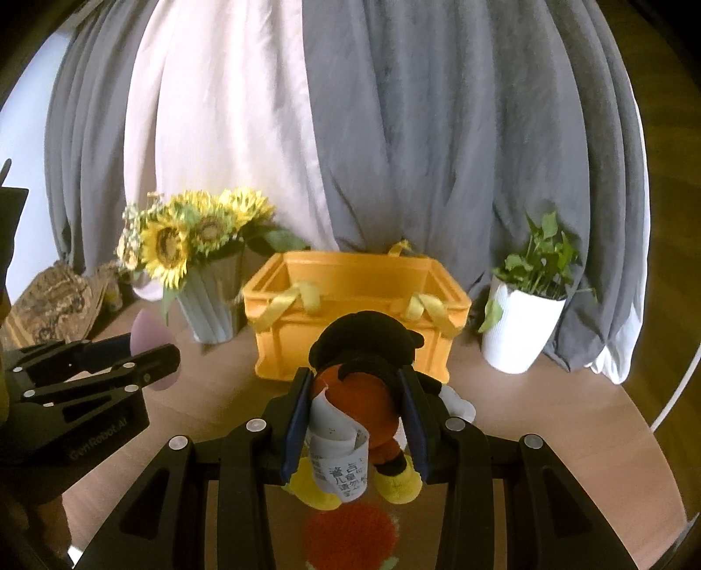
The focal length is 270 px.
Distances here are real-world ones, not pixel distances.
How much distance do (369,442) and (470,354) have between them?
0.416m

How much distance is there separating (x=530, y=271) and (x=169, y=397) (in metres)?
0.558

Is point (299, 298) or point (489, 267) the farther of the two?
point (489, 267)

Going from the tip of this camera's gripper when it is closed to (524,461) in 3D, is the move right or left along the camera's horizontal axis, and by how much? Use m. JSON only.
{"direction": "right", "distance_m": 0.046}

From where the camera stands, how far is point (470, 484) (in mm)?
50

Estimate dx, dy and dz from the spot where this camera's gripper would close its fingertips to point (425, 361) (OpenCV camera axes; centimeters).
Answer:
(9.7, 4.7, 23.2)

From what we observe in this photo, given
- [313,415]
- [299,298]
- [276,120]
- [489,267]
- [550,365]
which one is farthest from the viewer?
[489,267]

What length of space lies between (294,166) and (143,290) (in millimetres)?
521

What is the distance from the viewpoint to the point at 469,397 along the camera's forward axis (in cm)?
35.6

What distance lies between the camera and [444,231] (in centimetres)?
44.8

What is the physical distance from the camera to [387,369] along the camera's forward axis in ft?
0.377

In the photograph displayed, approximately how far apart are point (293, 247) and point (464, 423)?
0.448m

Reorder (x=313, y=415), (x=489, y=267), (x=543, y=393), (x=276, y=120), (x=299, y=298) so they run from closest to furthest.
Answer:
(x=313, y=415) < (x=299, y=298) < (x=543, y=393) < (x=276, y=120) < (x=489, y=267)

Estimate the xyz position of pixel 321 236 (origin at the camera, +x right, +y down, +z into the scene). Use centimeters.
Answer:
(-6.5, -12.9, 52.1)

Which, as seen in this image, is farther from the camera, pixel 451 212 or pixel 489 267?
pixel 489 267

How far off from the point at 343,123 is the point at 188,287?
370mm

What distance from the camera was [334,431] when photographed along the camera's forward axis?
87 mm

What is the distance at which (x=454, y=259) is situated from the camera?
0.466 m

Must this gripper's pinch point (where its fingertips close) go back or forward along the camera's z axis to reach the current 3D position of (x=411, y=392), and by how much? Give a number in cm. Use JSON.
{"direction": "back", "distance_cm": 3.5}

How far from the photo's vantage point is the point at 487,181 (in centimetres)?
38.0

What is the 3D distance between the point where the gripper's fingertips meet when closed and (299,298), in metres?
0.193

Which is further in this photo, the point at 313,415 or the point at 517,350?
the point at 517,350

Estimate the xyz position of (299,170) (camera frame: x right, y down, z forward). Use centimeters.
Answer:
(-10.3, -24.4, 45.5)

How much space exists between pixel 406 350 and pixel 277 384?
0.919ft

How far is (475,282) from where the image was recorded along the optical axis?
496 mm

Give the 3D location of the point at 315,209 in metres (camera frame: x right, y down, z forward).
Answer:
(-0.078, -0.180, 0.504)

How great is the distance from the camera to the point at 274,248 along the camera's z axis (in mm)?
442
